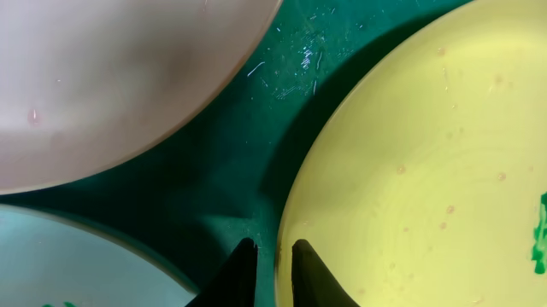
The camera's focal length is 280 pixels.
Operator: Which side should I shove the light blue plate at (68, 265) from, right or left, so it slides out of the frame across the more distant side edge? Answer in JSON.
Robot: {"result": "left"}
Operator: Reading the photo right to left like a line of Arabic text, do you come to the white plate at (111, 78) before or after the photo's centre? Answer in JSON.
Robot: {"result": "after"}
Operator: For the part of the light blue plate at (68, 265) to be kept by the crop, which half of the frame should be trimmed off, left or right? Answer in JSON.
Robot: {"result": "right"}
